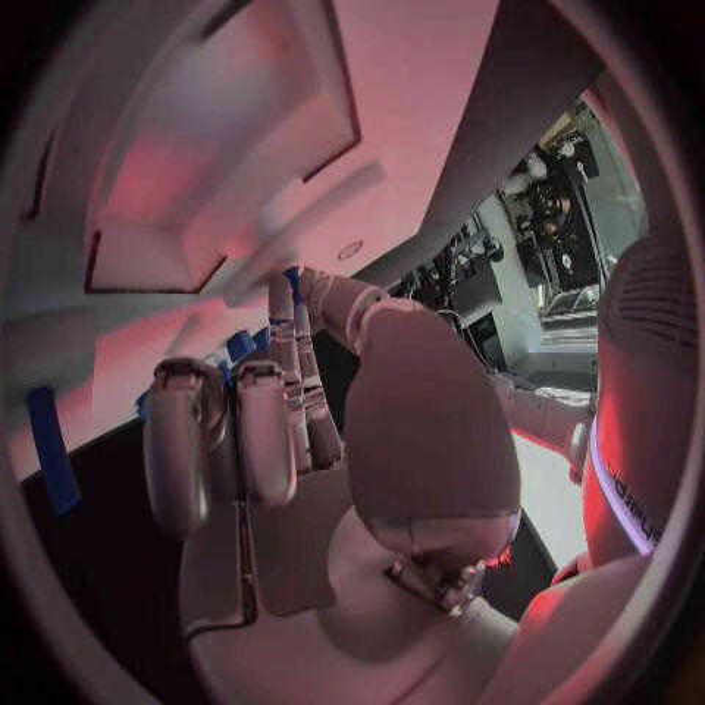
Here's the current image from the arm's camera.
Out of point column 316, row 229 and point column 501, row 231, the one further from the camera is point column 501, row 231.
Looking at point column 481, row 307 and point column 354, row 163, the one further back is point column 481, row 307.
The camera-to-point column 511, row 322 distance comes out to 8 ft.
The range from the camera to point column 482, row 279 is 4 ft.
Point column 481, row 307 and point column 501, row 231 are 7 ft apart.
